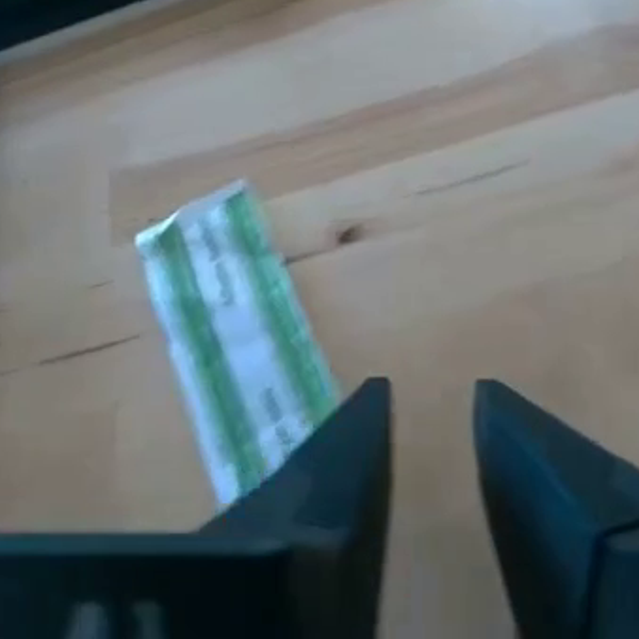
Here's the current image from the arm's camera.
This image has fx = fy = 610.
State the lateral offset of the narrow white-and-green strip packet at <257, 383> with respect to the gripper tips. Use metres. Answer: Left 0.040 m
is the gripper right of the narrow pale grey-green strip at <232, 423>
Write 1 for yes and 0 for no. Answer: 1
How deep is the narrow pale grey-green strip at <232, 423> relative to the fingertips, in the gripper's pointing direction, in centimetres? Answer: Approximately 2.5 cm
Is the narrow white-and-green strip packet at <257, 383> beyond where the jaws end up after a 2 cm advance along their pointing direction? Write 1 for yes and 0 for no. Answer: 1
